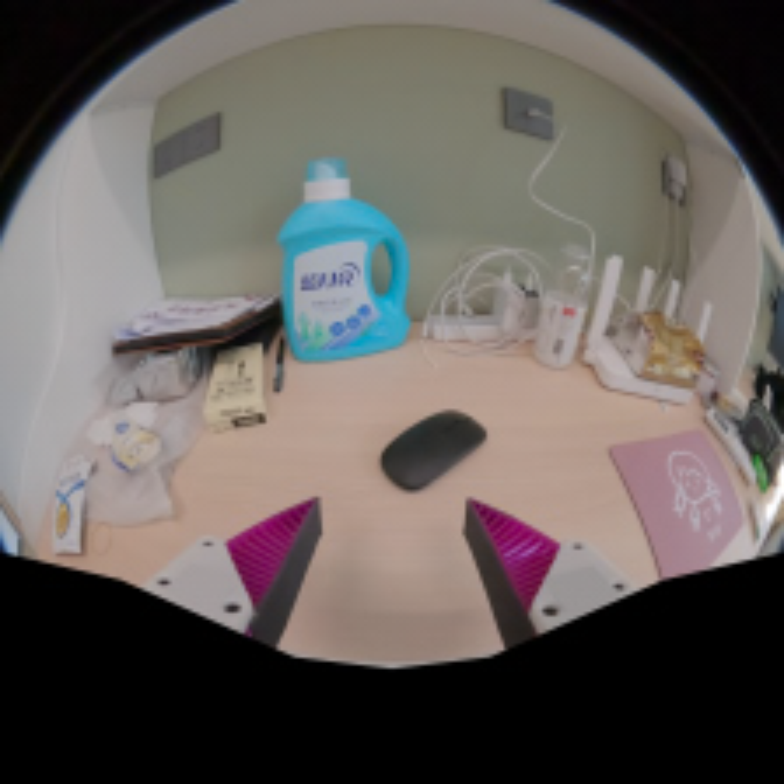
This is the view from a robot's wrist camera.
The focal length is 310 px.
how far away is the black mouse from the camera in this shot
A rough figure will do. about 27 cm
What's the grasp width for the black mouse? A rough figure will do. about 5 cm
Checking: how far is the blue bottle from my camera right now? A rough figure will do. about 38 cm
